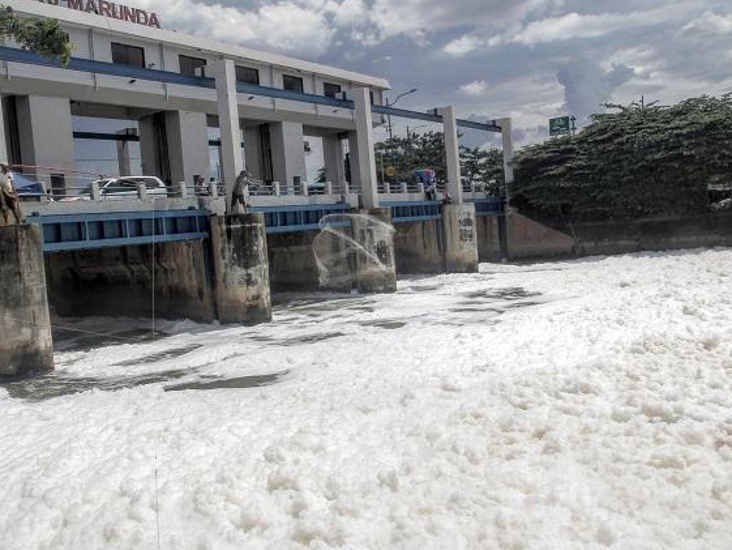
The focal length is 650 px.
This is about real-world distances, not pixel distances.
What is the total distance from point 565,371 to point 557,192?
1450 inches

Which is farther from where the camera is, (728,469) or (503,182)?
(503,182)

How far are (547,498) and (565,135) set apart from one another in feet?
147

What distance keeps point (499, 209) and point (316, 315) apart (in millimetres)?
26554

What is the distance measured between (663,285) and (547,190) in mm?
24398

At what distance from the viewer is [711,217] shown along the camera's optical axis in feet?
138

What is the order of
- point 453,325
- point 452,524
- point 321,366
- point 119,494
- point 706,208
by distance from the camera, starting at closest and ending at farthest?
1. point 452,524
2. point 119,494
3. point 321,366
4. point 453,325
5. point 706,208

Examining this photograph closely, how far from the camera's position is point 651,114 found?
1779 inches

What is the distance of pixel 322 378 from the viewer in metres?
14.7

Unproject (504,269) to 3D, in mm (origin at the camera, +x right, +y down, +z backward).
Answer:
(9442, -357, -44228)

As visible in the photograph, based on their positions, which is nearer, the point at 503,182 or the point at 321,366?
the point at 321,366

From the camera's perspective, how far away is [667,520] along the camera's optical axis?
7.19m

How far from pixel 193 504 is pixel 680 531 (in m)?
5.82

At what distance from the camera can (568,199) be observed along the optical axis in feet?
153

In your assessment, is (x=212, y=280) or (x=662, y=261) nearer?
(x=212, y=280)

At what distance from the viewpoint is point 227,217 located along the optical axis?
84.4 feet

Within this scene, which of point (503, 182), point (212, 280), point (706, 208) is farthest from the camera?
point (503, 182)

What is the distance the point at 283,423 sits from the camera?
11.1 meters

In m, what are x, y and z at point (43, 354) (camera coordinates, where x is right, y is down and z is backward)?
(-9.40, 2.32, -18.78)

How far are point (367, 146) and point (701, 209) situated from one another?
23245mm

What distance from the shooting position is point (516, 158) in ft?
164

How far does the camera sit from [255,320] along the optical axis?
25.9m

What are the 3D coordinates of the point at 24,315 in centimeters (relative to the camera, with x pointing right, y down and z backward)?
(-976, 115, -1838)
